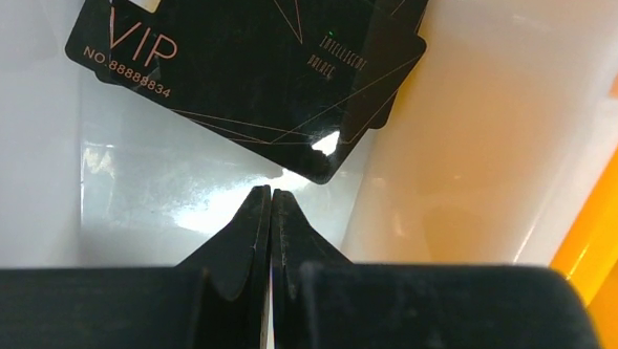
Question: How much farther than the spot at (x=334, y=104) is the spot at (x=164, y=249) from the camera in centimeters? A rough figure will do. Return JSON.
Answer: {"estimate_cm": 4}

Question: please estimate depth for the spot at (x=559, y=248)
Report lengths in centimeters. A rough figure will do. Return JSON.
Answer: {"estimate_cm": 9}

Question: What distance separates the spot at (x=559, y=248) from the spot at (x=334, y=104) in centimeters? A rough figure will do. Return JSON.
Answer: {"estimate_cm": 7}

